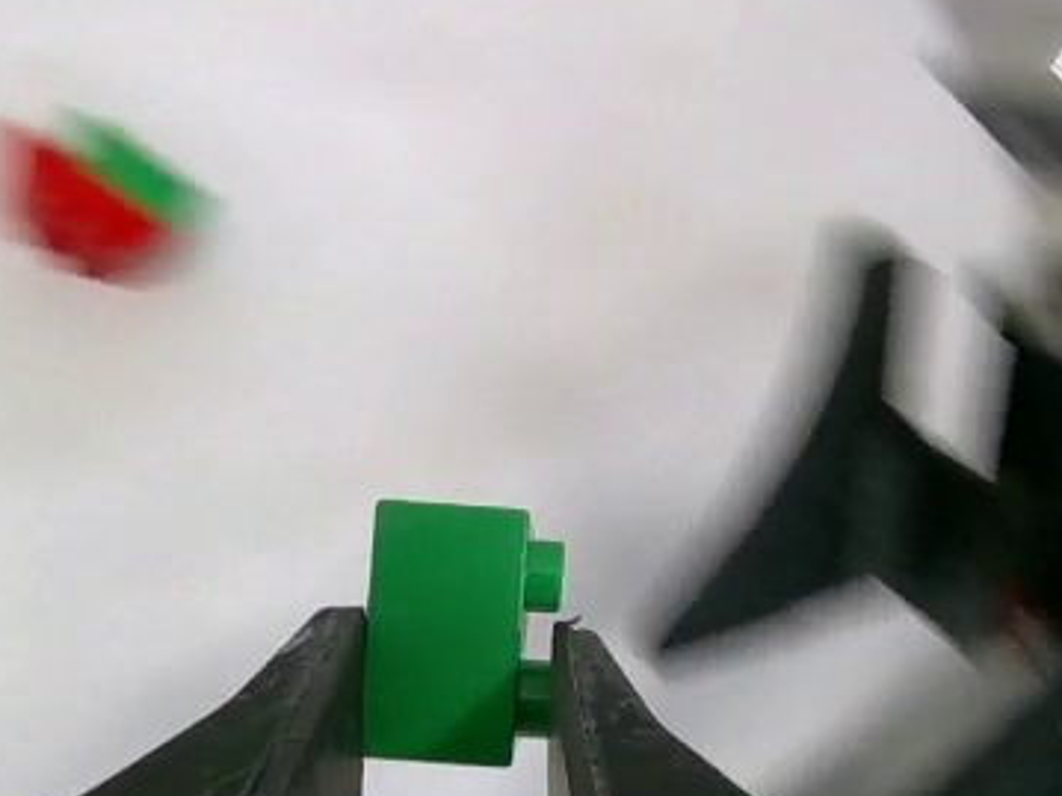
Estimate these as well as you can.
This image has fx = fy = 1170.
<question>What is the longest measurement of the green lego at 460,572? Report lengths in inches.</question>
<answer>1.2 inches.</answer>
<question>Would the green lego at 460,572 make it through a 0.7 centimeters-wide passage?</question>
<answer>Nope.</answer>
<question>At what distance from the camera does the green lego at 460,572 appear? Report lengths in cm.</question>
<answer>14.1 centimeters.</answer>
